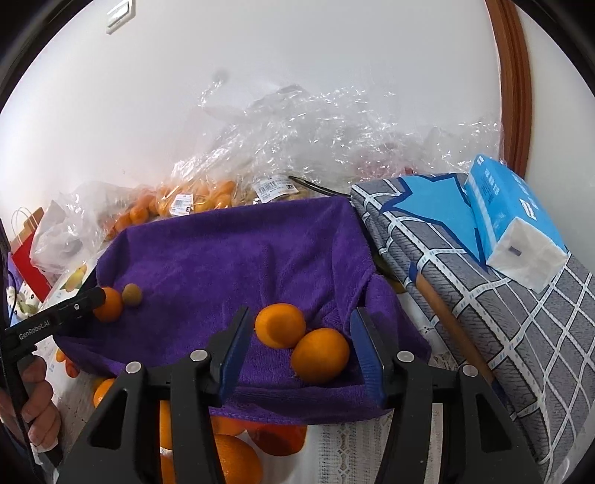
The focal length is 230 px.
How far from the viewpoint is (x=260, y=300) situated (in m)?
0.19

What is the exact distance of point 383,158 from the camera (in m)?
0.31

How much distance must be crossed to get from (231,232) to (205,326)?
5.13 inches

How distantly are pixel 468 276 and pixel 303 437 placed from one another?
148 millimetres

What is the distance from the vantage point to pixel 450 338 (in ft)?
0.42

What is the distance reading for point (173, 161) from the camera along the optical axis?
388 millimetres

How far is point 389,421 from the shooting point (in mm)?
105

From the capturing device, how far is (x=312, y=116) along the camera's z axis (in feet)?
1.06

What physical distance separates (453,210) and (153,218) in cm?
48.5

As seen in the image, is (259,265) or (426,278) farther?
(259,265)

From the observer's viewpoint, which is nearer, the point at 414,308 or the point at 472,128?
the point at 414,308

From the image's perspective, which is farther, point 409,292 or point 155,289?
point 155,289

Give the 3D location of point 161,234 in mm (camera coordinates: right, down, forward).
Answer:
(-192, -26, 272)

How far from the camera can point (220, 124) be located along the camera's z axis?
1.133 ft

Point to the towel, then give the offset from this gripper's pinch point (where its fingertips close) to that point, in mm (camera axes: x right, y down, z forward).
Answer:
(231, 253), offset (-80, -36, 118)

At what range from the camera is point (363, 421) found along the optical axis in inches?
4.30

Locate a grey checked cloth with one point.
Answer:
[501,317]

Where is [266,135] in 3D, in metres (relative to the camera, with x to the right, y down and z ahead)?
(-0.058, -0.193, 0.336)

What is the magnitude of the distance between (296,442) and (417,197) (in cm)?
24.0

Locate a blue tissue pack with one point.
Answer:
(513, 220)
